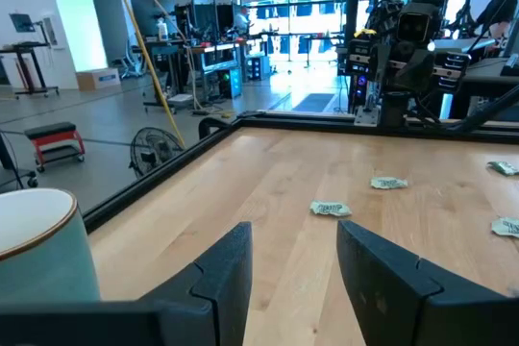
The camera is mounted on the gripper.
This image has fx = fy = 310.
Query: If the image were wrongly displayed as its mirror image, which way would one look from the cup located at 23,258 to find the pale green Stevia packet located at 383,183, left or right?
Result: left
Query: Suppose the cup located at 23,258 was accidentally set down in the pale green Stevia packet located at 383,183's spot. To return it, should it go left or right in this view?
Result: left
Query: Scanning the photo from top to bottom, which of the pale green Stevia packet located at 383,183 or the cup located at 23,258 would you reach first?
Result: the pale green Stevia packet
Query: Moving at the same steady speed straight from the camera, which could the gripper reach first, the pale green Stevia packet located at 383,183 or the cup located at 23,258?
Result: the cup
